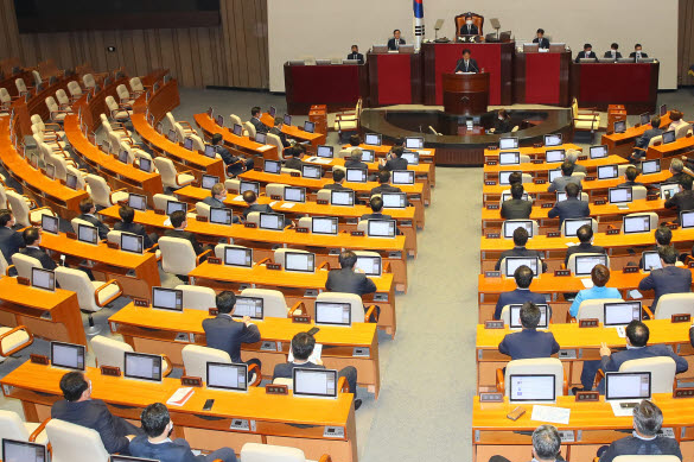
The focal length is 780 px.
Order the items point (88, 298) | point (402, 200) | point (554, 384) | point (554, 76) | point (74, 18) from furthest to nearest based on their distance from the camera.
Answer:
point (74, 18), point (554, 76), point (402, 200), point (88, 298), point (554, 384)

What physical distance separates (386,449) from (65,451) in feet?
8.78

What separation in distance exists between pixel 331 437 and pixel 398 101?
1370 centimetres

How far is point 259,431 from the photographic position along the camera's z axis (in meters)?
6.58

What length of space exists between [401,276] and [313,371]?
362 cm

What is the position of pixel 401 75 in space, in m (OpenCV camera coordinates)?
(1.35, -3.81, 18.95)

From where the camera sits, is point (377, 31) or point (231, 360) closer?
point (231, 360)

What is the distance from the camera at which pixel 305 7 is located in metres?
21.3

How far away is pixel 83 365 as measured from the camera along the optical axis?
7353mm

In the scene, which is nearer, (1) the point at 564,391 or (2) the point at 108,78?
(1) the point at 564,391

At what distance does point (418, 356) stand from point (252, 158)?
7.61 m

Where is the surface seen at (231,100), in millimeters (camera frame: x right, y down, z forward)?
(-3278, -3758, 22588)

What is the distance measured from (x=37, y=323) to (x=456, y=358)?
463cm

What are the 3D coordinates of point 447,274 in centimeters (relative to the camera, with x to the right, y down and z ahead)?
(137, 59, 1051)

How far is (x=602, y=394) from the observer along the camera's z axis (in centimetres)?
632

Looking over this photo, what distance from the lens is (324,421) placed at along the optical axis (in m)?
6.26

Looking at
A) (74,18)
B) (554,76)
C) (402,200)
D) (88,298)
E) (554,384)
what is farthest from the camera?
(74,18)

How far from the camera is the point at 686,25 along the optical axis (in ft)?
66.8

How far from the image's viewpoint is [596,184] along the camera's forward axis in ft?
38.7

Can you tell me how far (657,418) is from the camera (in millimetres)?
5256

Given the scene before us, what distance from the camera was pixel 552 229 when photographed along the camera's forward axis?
1051 cm

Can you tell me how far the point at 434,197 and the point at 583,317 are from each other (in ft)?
21.0

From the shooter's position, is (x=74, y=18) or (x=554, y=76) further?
(x=74, y=18)
